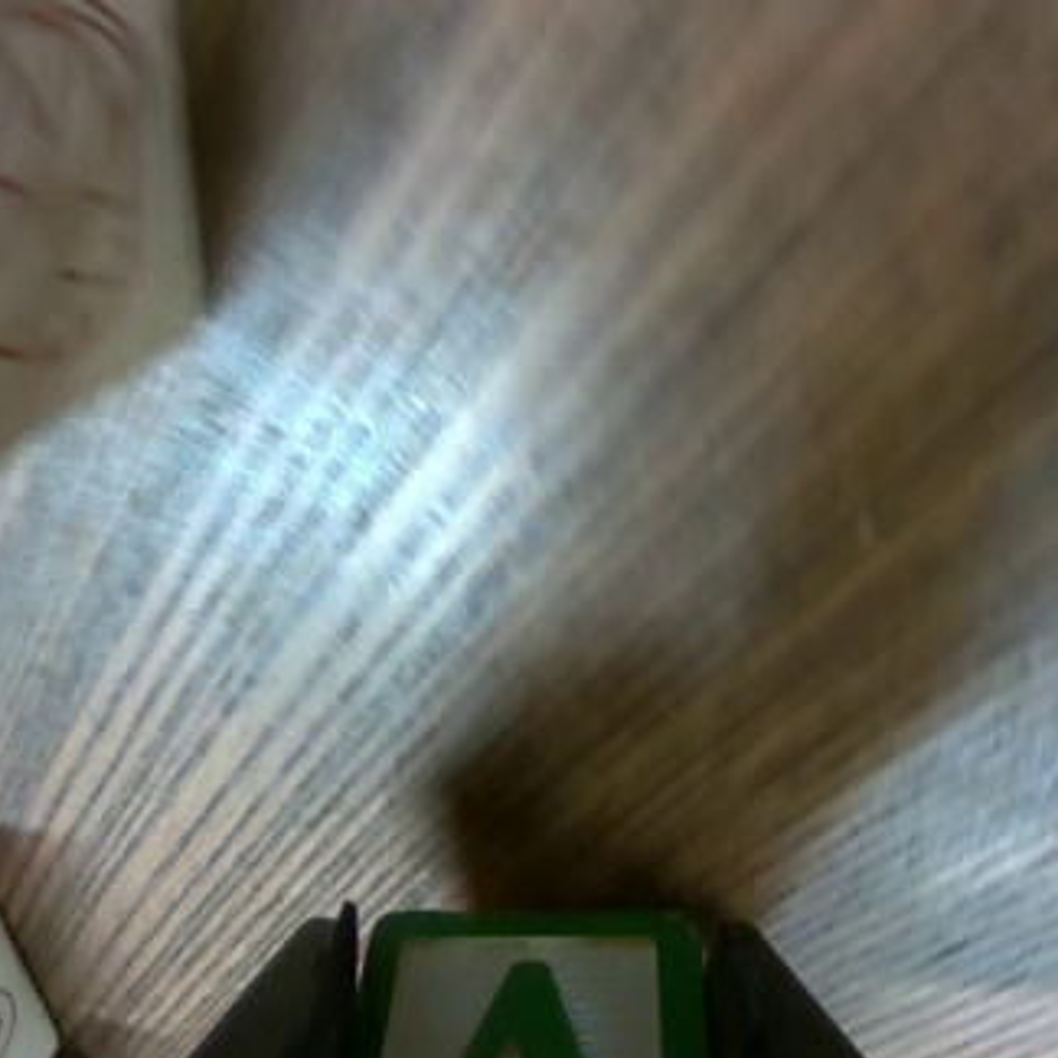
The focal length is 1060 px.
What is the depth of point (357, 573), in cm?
8.6
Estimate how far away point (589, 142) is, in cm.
6.3
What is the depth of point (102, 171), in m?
0.06
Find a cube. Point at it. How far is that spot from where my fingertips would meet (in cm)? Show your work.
Where the fingertips would meet: at (532, 975), depth ≈ 9.5 cm
Cube: at (533, 1010), depth ≈ 8.2 cm
Forward = object depth - fingertip depth = 8.2 - 9.5 = -1.3 cm
Right of the fingertips ≈ 0.0 cm
Down from the fingertips ≈ -0.2 cm
Distance = √(forward² + right² + down²) = √((-1.3)² + 0.0² + (-0.2)²) = 1.3 cm
